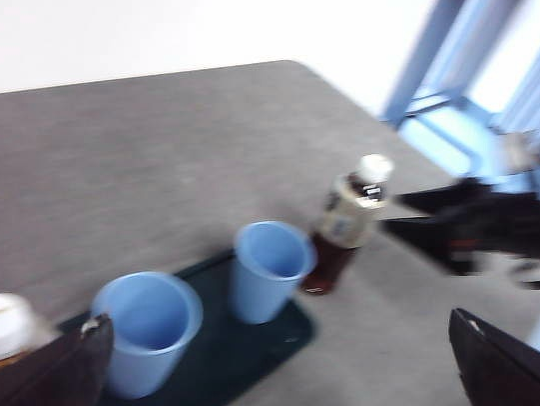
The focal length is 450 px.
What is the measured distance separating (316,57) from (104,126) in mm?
739

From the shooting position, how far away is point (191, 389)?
18.67 inches

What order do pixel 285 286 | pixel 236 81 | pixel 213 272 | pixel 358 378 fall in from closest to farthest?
pixel 285 286 → pixel 358 378 → pixel 213 272 → pixel 236 81

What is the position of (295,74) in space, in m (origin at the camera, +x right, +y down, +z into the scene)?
(0.066, -0.325, 1.157)

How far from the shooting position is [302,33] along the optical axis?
118.6cm

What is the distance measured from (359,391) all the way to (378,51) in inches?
49.81

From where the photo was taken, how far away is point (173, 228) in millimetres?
641

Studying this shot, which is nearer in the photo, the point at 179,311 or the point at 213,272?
the point at 179,311

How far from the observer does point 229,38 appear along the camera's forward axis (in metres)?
1.01

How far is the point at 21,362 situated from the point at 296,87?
1.06 meters

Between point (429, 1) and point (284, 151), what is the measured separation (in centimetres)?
102.8

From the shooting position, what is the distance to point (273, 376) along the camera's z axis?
0.52 meters

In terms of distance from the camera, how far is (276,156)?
33.63 inches

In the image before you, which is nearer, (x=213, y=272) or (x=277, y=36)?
(x=213, y=272)

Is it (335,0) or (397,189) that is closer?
(397,189)

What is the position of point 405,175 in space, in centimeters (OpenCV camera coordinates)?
(28.5, -5.8, 94.5)

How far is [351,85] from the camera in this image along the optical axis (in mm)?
1557

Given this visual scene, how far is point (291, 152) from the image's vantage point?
34.61 inches

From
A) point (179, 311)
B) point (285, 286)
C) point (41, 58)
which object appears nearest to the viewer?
point (179, 311)

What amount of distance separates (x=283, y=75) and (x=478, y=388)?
1.08 m

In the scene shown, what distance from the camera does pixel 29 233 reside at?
0.56 m

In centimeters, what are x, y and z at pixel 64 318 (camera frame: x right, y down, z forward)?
(-22.2, 12.5, 49.6)

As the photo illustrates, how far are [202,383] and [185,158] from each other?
0.39m
